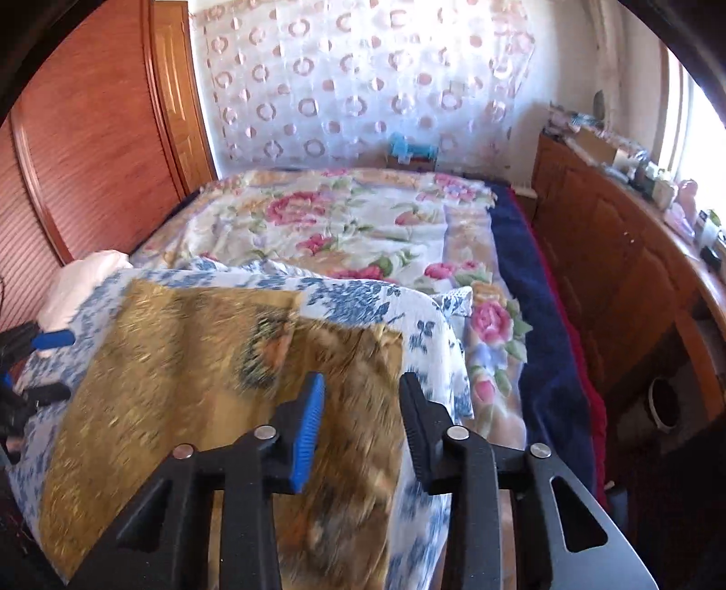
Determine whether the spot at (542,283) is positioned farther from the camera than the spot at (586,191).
No
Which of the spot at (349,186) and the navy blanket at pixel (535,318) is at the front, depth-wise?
The navy blanket at pixel (535,318)
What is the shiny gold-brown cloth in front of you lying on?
The gold-brown cloth is lying on a white surface with a blue floral pattern.
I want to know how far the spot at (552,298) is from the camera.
66.1 cm
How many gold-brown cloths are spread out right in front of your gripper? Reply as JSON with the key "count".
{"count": 1}
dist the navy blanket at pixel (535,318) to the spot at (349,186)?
87.3 cm
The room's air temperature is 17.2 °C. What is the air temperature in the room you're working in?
17.2 °C
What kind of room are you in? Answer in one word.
Bedroom
